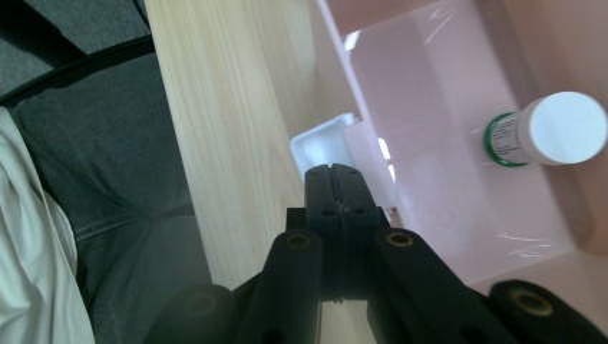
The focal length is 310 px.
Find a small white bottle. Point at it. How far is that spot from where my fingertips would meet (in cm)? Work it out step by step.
Where the fingertips would meet: pixel (327, 189), depth ~ 11.2 cm
Small white bottle: pixel (554, 134), depth ~ 16.9 cm
Forward = object depth - fingertip depth = 16.9 - 11.2 = 5.7 cm
Right of the fingertips ~ 12.9 cm
Down from the fingertips ~ -2.7 cm
Total distance = sqrt(forward**2 + right**2 + down**2) = sqrt(5.7**2 + 12.9**2 + (-2.7)**2) = 14.4 cm
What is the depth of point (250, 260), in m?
0.241
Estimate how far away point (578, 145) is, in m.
0.168
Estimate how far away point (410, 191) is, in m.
0.232
